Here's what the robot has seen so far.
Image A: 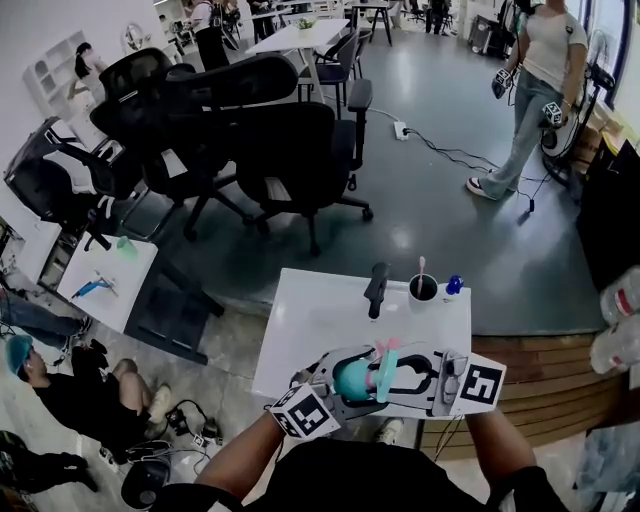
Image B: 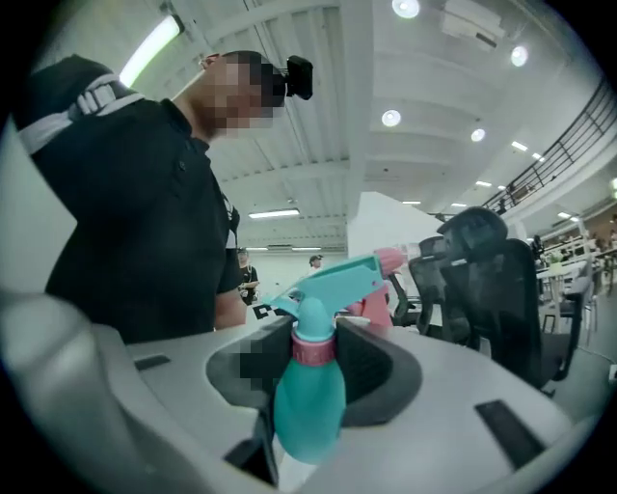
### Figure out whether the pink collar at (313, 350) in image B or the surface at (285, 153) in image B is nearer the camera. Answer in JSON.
{"value": "pink collar at (313, 350) in image B"}

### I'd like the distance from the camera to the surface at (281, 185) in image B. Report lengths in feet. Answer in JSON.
{"value_ft": 8.5}

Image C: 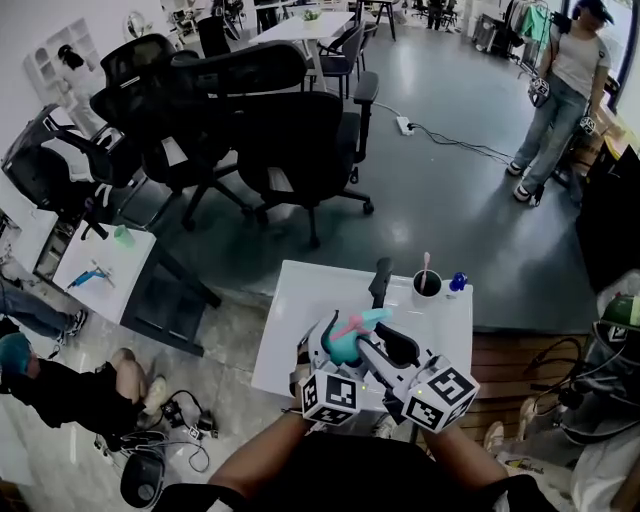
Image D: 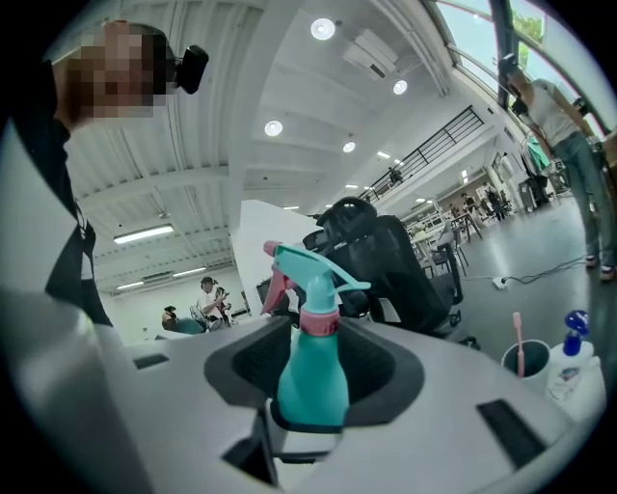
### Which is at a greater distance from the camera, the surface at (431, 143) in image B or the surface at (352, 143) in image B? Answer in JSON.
{"value": "surface at (431, 143) in image B"}

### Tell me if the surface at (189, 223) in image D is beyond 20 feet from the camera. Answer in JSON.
{"value": false}

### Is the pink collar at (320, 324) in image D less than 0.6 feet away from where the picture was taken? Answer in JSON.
{"value": true}

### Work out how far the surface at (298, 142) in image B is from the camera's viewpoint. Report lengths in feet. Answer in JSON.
{"value_ft": 5.6}

